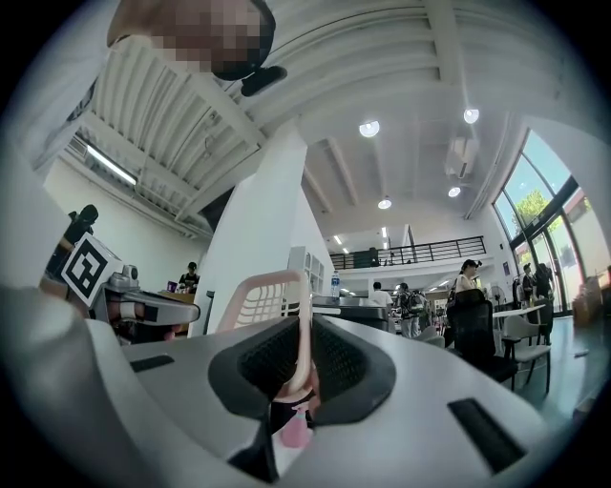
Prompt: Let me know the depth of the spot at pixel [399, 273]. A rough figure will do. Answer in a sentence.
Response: The range from the camera to the spot at pixel [399, 273] is 190 in.

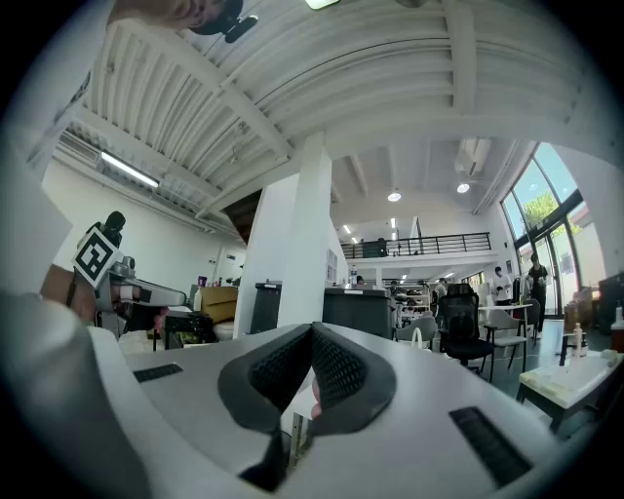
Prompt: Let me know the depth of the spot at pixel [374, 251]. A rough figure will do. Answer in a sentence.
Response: The range from the camera to the spot at pixel [374, 251] is 242 in.

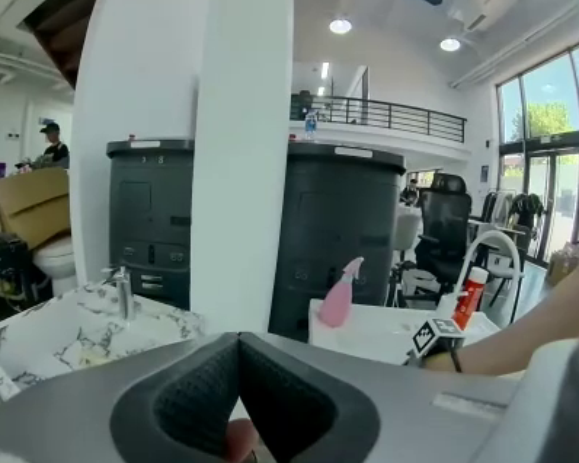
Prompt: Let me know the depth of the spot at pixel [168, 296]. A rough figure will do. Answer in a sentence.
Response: The range from the camera to the spot at pixel [168, 296] is 33 in.

